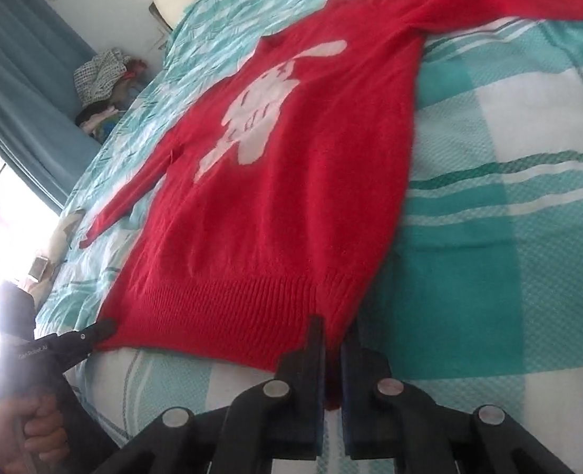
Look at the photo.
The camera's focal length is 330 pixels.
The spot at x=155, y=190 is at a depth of 18.2 in.
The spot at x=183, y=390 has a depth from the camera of 7.7 in.
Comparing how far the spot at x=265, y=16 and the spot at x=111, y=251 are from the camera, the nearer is the spot at x=111, y=251.
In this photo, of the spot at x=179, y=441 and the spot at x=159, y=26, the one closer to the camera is the spot at x=179, y=441.
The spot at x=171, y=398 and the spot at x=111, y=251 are 12.1 in apart.
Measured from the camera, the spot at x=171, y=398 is 7.8 in away.
